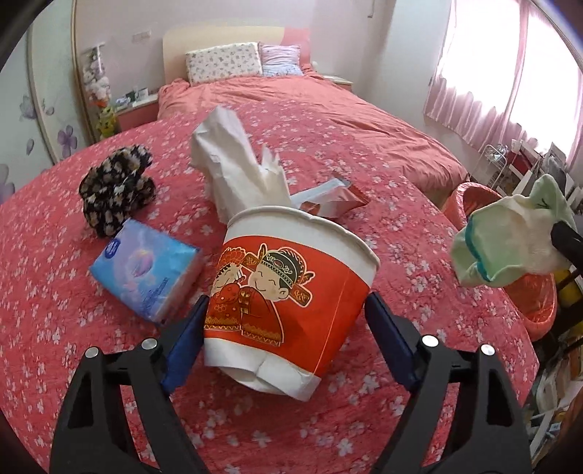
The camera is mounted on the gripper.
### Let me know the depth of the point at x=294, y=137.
27.0 centimeters, roughly.

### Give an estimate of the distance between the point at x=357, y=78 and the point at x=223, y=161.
About 322.8 centimeters, straight-line.

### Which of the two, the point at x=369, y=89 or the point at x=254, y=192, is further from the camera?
the point at x=369, y=89

